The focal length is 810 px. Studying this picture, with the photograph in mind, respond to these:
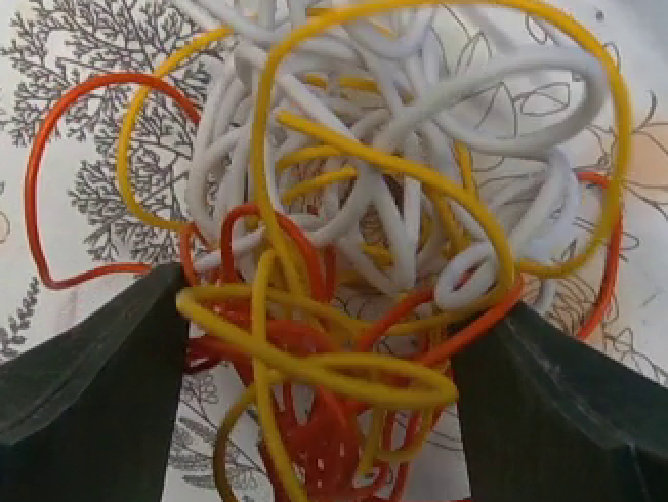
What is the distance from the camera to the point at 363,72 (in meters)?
0.143

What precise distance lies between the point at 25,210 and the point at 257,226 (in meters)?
0.072

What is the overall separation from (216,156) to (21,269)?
2.60 inches

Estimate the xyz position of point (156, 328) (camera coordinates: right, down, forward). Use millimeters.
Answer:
(-27, 12, 123)

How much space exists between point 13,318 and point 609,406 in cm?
15.0

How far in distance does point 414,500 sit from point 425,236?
65 millimetres

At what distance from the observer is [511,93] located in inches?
6.22

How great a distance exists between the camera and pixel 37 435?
75 millimetres

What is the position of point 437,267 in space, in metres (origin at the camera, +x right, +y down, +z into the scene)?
(0.018, 0.003, 0.141)

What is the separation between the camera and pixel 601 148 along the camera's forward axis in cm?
15.6

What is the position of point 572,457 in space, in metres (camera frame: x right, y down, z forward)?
(0.022, 0.019, 0.077)

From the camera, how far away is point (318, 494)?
5.27 inches

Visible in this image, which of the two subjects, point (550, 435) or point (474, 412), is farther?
point (474, 412)

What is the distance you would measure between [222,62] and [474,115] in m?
0.055

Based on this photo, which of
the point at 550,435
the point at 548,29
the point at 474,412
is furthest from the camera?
the point at 548,29

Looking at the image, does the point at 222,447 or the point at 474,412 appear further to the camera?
the point at 222,447

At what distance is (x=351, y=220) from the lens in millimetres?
134

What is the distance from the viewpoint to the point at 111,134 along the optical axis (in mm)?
178

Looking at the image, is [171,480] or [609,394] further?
[171,480]

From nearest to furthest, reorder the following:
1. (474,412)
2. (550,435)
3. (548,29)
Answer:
(550,435), (474,412), (548,29)

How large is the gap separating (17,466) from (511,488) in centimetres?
6.0

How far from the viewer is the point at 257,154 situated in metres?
0.131

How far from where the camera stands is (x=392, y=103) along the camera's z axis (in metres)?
0.133
